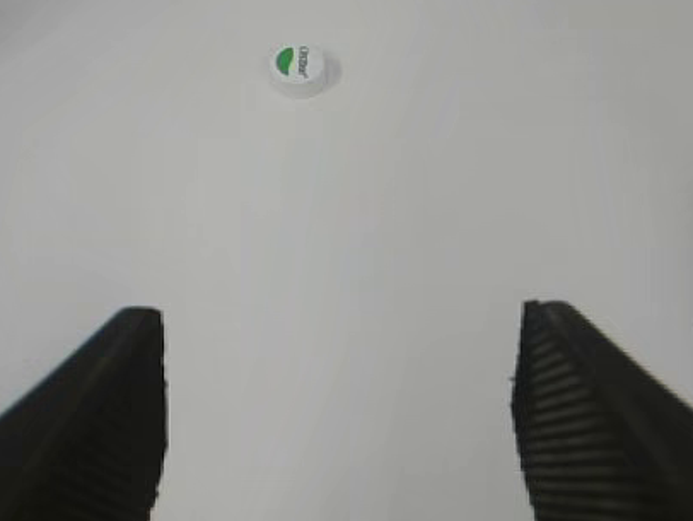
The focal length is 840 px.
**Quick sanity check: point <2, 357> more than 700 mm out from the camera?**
no

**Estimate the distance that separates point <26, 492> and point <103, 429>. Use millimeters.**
17 mm

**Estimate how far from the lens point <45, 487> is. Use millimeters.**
78 mm

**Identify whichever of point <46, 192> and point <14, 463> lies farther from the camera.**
point <46, 192>

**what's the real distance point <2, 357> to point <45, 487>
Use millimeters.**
316 mm

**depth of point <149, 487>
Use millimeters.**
113 mm

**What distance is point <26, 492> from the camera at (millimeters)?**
76 mm

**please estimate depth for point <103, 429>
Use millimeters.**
93 mm

